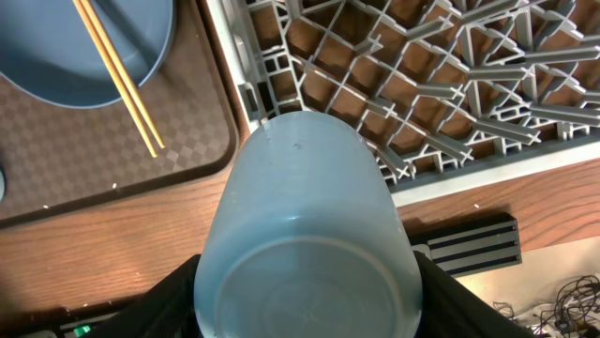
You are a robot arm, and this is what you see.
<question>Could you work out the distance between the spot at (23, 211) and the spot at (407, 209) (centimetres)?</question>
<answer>48.0</answer>
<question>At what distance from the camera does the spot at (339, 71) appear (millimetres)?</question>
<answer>319</answer>
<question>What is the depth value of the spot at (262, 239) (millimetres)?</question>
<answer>66</answer>
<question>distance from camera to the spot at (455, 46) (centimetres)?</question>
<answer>29.7</answer>
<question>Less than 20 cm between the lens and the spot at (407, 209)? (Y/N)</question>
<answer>N</answer>
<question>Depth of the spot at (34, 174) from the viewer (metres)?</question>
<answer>0.368</answer>
